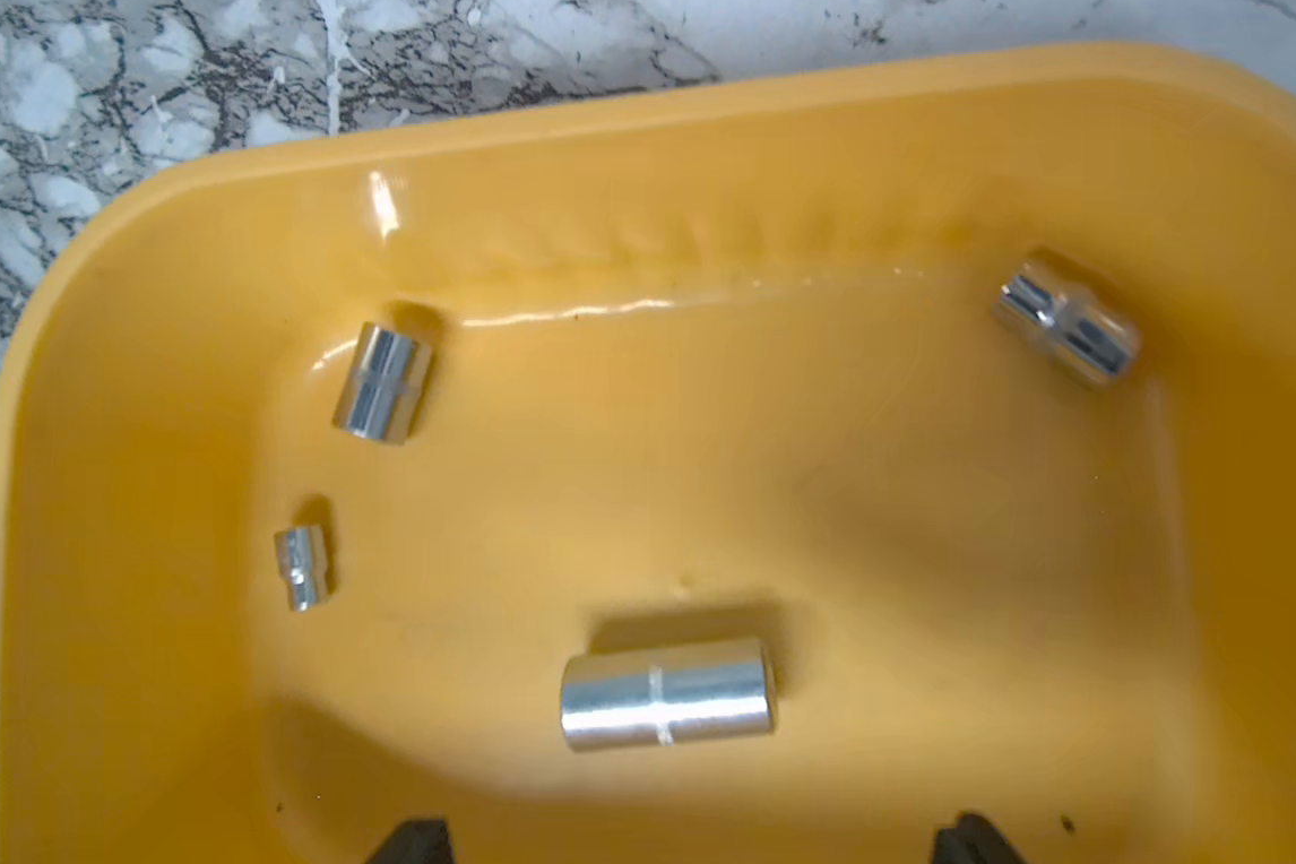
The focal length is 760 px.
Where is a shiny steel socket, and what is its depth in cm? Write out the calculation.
Pixel: (677, 694)
Opposite edges: (561, 706), (770, 685)
Size in pixels = √((770 - 561)² + (706 - 685)²) = 210 px
True size ≈ 4.7 cm
Distance = focal length · true size / size in pixels = 760 · 4.7 / 210 = 17.0 cm
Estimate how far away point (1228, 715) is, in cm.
15.4
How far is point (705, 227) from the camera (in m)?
0.161
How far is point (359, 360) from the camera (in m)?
0.182
